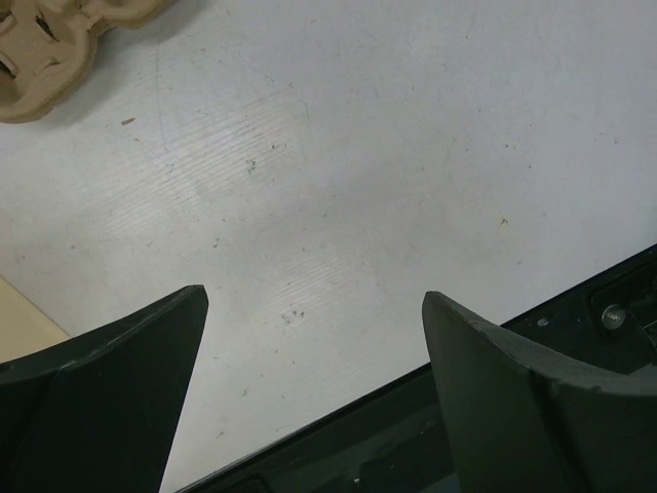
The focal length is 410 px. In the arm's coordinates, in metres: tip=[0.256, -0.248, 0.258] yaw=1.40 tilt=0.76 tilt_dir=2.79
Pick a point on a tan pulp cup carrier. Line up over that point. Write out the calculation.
Tan pulp cup carrier: at (48, 36)
Going straight down, the gripper lands at: (281, 232)
Gap right in the picture ~ -0.182 m
Gap up in the picture ~ 0.158 m
Picture right, in the arm's axes = (cos(yaw), sin(yaw)) = (cos(1.40), sin(1.40)) = (0.170, 0.985)
Picture up, in the arm's axes = (-sin(yaw), cos(yaw)) = (-0.985, 0.170)
Move = gap right * picture right + gap up * picture up = -0.182 * (0.170, 0.985) + 0.158 * (-0.985, 0.170) = (-0.187, -0.152) m
Goal = tip + move = (0.256, -0.248) + (-0.187, -0.152) = (0.069, -0.400) m
Distance to move = sqrt((-0.187)**2 + (-0.152)**2) = 0.241 m
Lined up before moving (within 0.02 m)? 0.241 >= 0.02, so no
